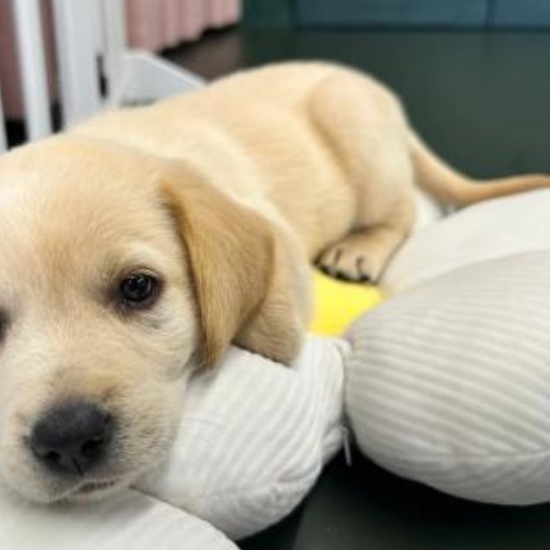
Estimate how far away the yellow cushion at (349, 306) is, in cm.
39.0
